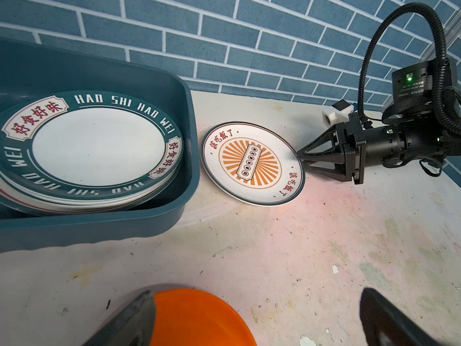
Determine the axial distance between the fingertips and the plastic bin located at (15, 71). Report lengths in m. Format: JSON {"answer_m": 0.245}
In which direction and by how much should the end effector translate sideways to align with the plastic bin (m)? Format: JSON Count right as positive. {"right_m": -0.310}
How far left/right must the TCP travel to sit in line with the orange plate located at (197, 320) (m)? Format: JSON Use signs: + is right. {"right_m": -0.053}
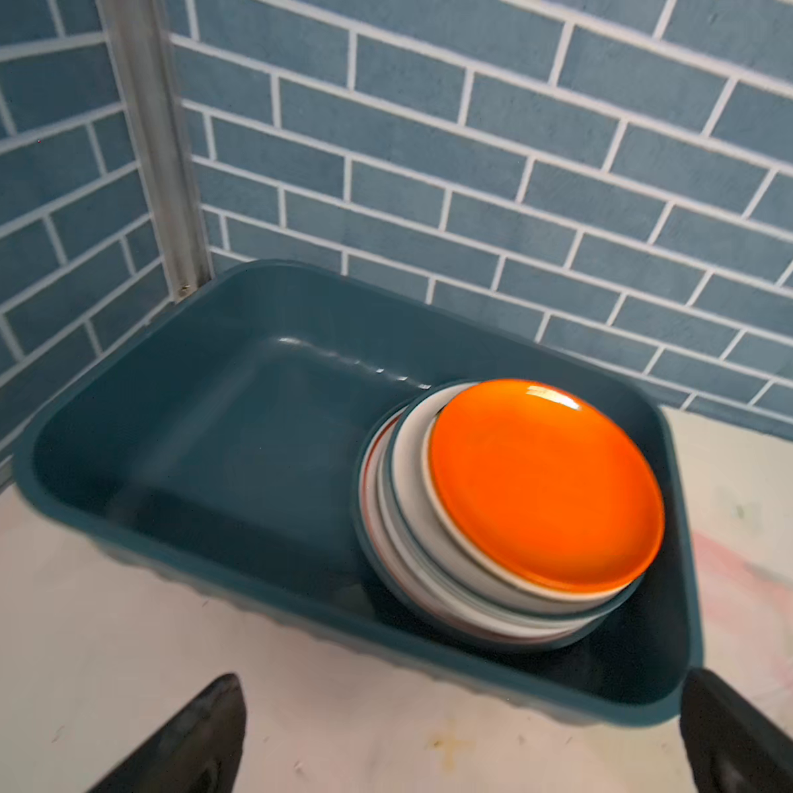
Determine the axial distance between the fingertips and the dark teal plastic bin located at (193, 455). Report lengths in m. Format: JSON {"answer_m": 0.210}
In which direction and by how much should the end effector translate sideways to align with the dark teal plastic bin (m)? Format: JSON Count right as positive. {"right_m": -0.182}
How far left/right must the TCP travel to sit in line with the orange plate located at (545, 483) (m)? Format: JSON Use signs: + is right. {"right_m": 0.059}
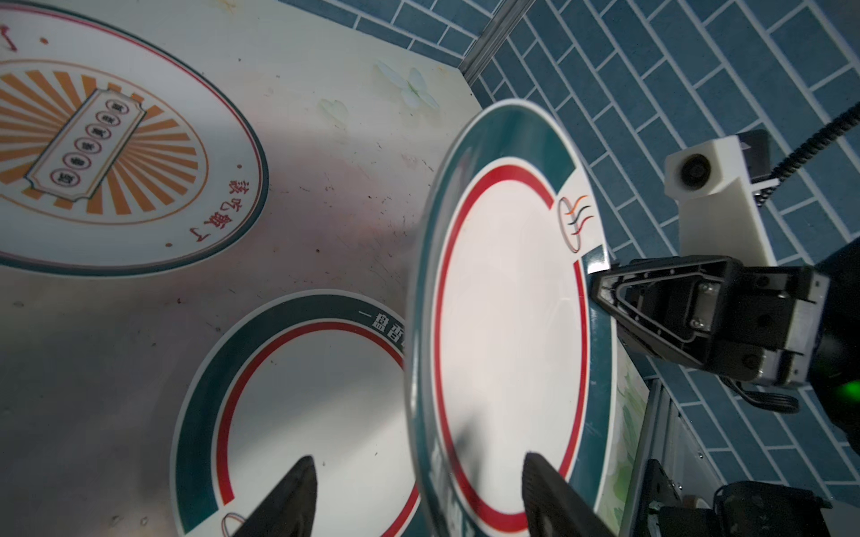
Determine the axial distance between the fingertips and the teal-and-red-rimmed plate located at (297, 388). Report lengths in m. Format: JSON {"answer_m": 0.097}
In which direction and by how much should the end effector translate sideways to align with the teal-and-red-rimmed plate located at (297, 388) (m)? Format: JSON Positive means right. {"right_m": -0.081}
